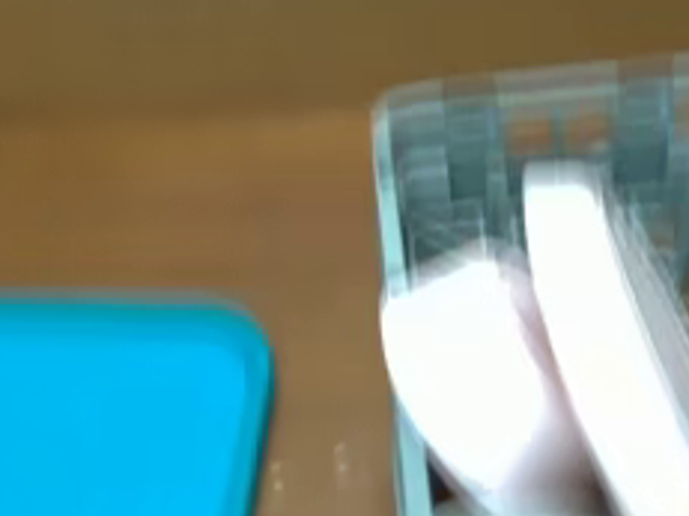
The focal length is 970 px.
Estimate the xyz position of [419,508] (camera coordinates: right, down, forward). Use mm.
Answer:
(26, 89, 358)

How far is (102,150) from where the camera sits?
2.291 feet

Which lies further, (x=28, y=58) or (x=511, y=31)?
(x=28, y=58)

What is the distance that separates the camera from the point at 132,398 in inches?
20.89

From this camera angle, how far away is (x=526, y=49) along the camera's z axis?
0.661m

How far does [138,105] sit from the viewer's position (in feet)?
2.405

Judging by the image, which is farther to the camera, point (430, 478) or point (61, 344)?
point (61, 344)

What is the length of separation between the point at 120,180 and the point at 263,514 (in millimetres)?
286

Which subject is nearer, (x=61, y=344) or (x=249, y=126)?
(x=61, y=344)

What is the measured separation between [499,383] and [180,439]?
20.5 centimetres

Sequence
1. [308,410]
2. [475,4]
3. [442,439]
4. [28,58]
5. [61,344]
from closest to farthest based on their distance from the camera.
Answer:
[442,439]
[308,410]
[61,344]
[475,4]
[28,58]

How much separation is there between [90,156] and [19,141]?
6.8 cm

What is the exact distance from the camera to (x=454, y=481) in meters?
0.375

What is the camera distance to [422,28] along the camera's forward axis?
658mm

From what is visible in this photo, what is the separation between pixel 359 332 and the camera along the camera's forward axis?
55.1cm

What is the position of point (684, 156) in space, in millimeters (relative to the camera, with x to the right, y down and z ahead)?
(188, -57, 547)

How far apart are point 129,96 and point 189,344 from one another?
0.260 metres

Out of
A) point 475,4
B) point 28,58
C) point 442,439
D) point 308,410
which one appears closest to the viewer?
point 442,439

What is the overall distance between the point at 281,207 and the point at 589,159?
19.6 centimetres

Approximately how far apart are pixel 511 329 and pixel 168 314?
24.7 cm

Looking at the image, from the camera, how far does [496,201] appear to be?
1.784 ft

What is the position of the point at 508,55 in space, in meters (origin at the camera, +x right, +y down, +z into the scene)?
(0.113, -0.141, 0.667)

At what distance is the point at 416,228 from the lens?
53.8 cm
